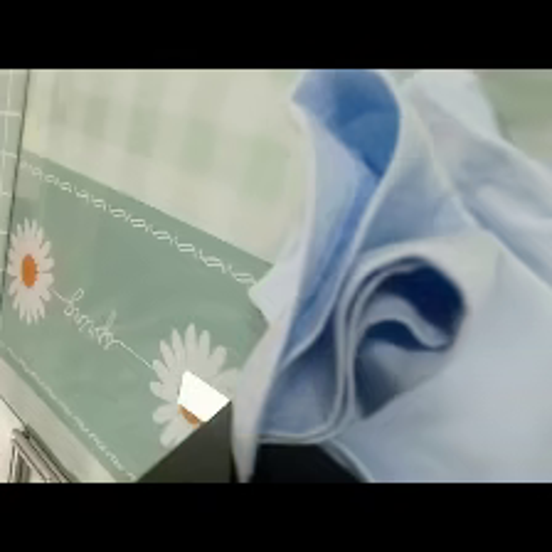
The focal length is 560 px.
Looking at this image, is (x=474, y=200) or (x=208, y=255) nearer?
(x=474, y=200)

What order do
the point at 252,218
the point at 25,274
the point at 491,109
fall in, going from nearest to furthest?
the point at 491,109 → the point at 252,218 → the point at 25,274

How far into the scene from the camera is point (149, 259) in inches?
19.92

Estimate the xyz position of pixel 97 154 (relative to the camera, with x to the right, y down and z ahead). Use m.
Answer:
(-0.140, -0.151, 0.558)

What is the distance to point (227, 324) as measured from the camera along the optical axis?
436 millimetres

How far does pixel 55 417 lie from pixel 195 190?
34.8 cm

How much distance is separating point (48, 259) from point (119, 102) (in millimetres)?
212

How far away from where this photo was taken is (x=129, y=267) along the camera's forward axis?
1.737 feet

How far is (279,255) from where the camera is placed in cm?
39.3

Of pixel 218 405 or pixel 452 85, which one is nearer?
pixel 452 85

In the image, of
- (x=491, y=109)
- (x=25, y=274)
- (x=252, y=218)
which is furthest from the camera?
(x=25, y=274)

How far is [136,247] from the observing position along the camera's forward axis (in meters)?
0.52

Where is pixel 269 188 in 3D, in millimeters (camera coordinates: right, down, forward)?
(21, -84, 399)

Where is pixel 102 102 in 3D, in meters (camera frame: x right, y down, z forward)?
(-0.133, -0.197, 0.545)

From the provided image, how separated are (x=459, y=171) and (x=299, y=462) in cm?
21.9

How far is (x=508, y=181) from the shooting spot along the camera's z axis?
28.7 cm

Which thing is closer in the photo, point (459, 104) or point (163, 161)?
point (459, 104)

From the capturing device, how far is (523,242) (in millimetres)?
286

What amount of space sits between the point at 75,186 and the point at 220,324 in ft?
0.85

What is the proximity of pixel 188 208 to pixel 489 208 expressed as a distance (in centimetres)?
24.2

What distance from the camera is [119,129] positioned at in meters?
0.53

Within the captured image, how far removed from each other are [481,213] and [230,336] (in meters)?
0.20

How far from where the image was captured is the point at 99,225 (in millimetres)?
563
